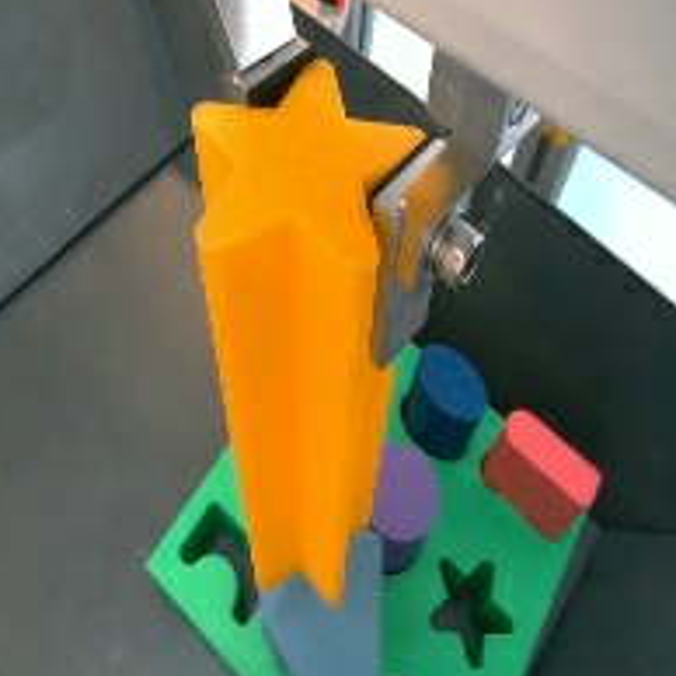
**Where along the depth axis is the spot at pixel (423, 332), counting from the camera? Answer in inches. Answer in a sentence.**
Seen from the camera, the spot at pixel (423, 332) lies at a depth of 20.0 in.

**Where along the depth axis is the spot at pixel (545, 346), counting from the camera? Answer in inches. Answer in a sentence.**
Seen from the camera, the spot at pixel (545, 346) lies at a depth of 16.9 in.

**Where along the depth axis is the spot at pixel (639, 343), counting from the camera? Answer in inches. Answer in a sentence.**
Seen from the camera, the spot at pixel (639, 343) lies at a depth of 15.0 in.

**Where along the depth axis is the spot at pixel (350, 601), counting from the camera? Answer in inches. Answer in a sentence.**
Seen from the camera, the spot at pixel (350, 601) lies at a depth of 10.3 in.

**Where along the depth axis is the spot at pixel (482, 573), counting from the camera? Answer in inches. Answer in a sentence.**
Seen from the camera, the spot at pixel (482, 573) lies at a depth of 15.4 in.

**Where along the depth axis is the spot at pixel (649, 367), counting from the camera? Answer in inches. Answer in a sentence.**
Seen from the camera, the spot at pixel (649, 367) lies at a depth of 15.0 in.

